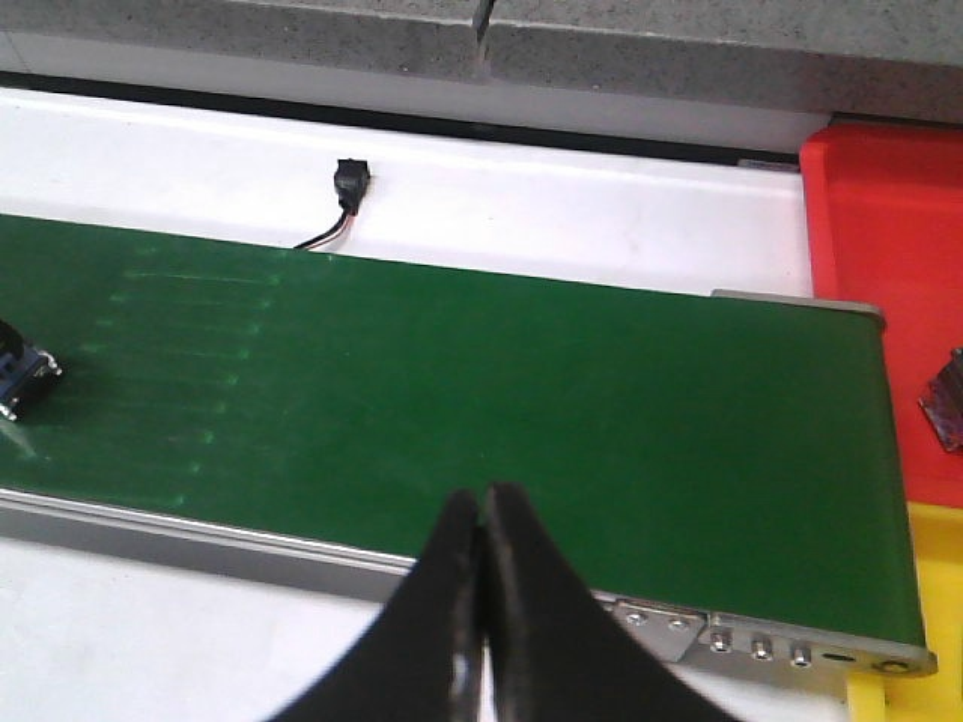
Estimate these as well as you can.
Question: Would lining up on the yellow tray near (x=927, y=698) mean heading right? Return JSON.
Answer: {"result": true}

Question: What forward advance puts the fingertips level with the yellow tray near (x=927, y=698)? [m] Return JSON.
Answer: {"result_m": 0.147}

